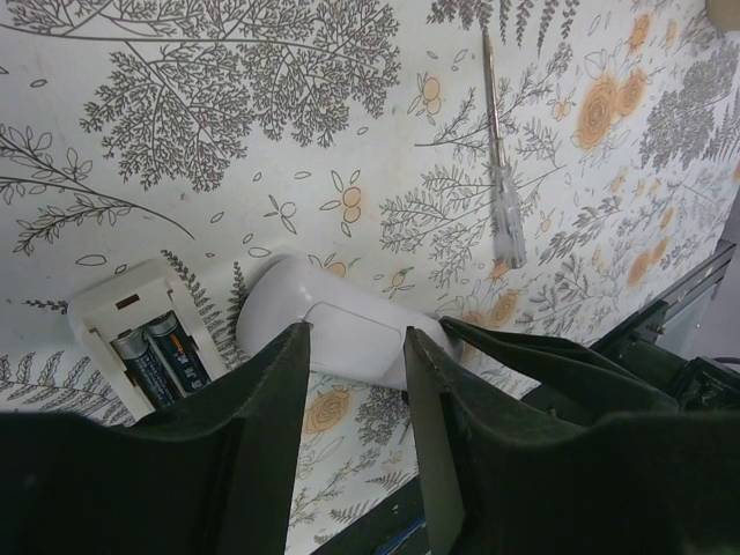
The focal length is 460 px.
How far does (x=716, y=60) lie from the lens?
1.210ft

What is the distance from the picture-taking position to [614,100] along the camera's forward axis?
29.9 centimetres

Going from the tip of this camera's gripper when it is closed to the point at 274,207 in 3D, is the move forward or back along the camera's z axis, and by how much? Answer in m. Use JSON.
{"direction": "forward", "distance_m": 0.031}

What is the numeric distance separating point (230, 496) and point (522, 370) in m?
0.190

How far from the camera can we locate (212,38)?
0.469 feet

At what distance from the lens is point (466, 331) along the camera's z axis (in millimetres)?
247

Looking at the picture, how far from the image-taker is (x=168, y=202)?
15.5 centimetres

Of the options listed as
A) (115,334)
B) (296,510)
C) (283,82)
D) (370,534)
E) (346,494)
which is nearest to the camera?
(115,334)

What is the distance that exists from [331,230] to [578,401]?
132 millimetres

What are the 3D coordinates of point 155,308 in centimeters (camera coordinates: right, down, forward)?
(-6.7, 0.9, 14.7)

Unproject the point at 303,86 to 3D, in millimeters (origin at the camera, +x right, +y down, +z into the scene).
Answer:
(-21, -72, 167)

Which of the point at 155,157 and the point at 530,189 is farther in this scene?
the point at 530,189

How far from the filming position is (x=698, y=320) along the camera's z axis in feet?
2.245

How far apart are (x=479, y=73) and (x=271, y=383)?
0.189 metres

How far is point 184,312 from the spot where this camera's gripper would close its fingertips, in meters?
0.058

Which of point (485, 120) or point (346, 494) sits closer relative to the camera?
point (485, 120)

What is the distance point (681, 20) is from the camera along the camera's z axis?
1.020 ft

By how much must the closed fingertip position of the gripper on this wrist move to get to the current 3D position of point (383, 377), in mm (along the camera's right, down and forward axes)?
(13, 31, 82)

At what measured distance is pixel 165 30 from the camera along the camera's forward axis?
0.134m

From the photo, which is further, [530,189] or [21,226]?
[530,189]

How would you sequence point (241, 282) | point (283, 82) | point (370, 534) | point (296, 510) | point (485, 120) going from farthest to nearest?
point (370, 534) → point (296, 510) → point (485, 120) → point (241, 282) → point (283, 82)

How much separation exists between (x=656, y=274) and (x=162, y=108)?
1.696 ft

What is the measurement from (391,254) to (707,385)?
1.234 ft

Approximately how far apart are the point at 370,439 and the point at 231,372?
203mm

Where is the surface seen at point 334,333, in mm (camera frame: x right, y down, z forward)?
(-11, 22, 197)

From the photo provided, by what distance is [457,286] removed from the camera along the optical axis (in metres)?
0.275

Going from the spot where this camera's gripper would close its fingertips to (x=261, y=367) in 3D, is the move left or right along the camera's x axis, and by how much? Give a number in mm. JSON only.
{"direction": "left", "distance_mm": 21}
